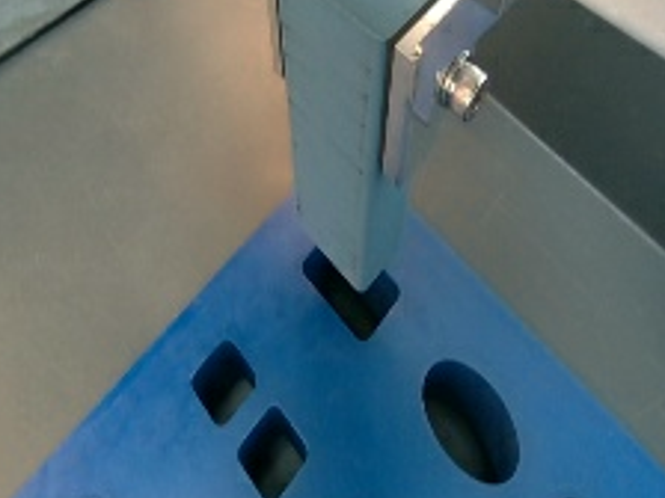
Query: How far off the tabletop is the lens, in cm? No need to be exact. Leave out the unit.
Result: 26
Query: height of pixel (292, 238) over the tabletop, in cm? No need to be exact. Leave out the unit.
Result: 5
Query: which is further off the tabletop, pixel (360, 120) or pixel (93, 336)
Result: pixel (360, 120)
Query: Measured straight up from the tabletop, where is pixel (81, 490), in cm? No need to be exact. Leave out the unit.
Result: 5
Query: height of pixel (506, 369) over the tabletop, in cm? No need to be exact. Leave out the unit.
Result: 5
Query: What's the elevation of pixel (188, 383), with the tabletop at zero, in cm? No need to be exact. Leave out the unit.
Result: 5
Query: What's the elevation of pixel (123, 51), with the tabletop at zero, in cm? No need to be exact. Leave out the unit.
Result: 0
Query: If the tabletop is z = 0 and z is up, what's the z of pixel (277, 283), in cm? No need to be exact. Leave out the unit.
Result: 5
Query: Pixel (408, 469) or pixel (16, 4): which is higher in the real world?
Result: pixel (408, 469)
